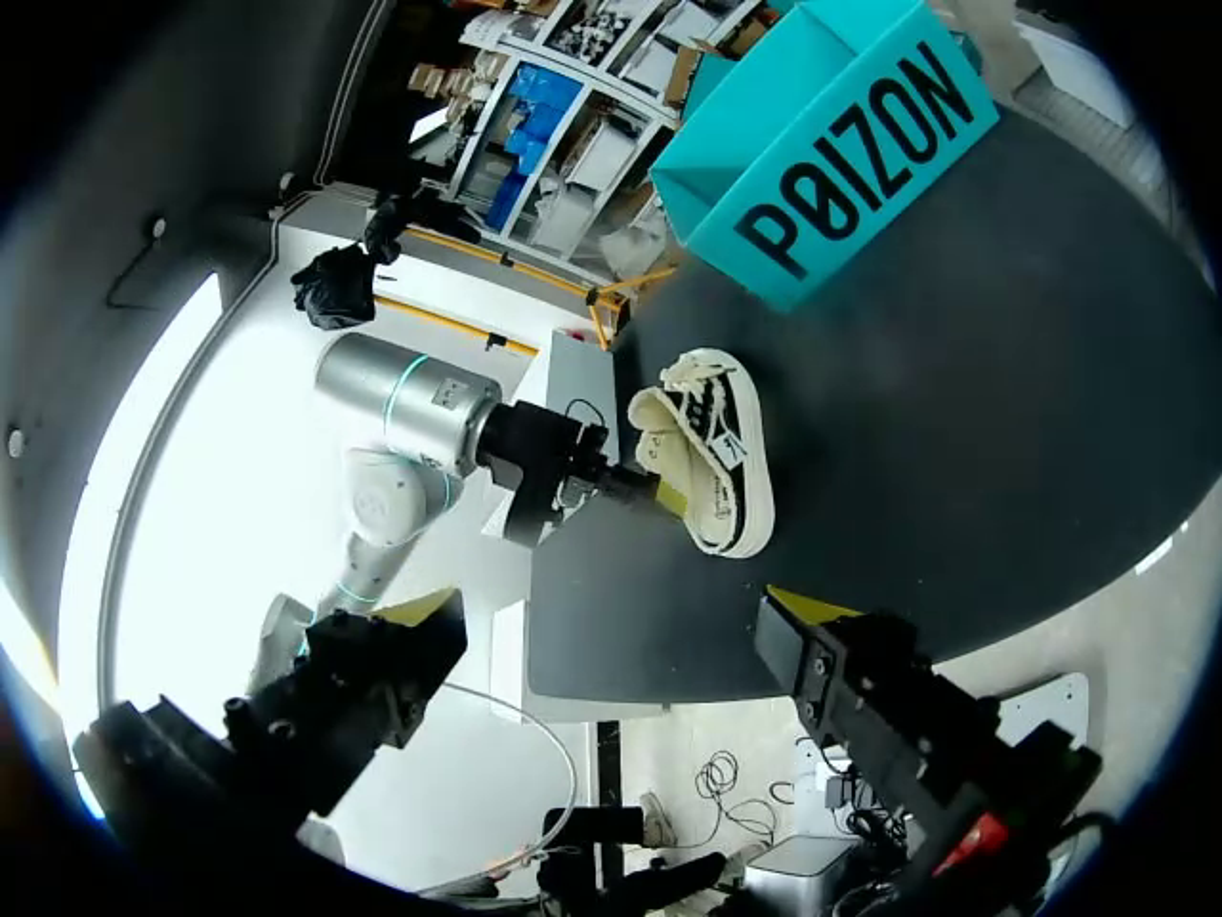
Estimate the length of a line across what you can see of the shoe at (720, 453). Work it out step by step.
Real size ≈ 12.6 cm
Edge pixels: (641, 466), (764, 447)
Size in the image = sqrt((764 - 641)^2 + (466 - 447)^2) = 124 px
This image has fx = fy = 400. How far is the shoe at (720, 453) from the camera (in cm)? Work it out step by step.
Distance = focal length * real size / size in the image = 400 * 12.6 / 124 = 40.6 cm
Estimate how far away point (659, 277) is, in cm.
220.5
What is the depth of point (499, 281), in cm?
220.3
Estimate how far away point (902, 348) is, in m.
0.274
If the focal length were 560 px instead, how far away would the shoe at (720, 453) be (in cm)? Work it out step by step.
Distance = focal length * real size / size in the image = 560 * 12.6 / 124 = 56.9 cm
